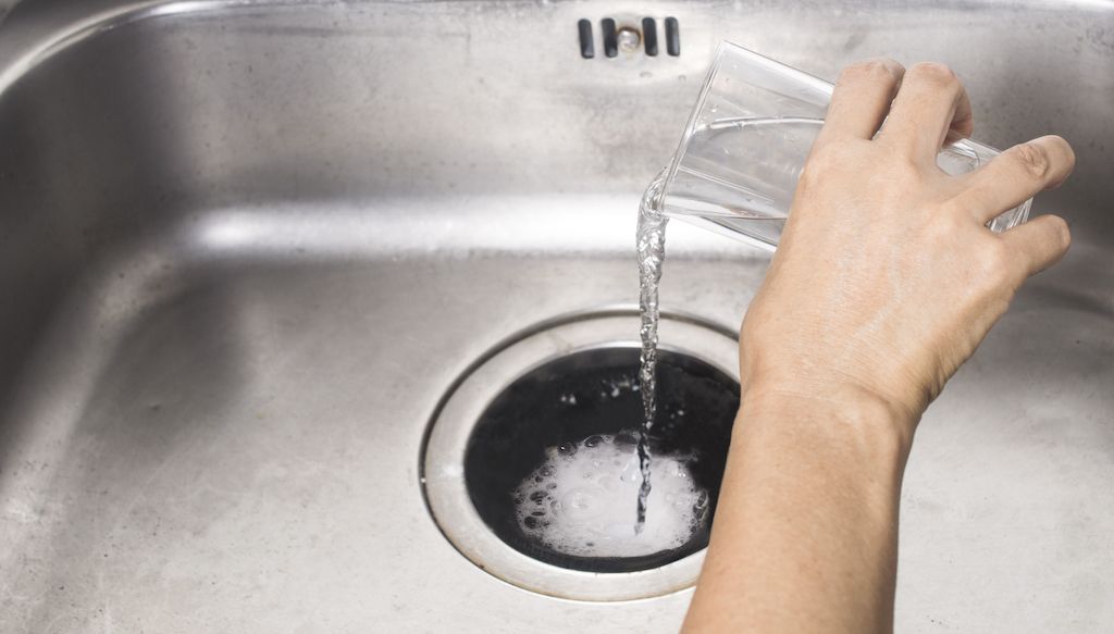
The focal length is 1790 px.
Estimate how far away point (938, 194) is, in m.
0.460
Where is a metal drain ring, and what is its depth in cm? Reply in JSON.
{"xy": [499, 378], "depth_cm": 65.3}
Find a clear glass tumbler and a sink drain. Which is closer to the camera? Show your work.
Clear glass tumbler: pixel (764, 148), depth ≈ 55.4 cm
Sink drain: pixel (583, 460), depth ≈ 63.4 cm
Comparison: 55.4 < 63.4
Closer: clear glass tumbler
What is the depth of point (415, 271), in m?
0.700
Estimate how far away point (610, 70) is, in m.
0.682
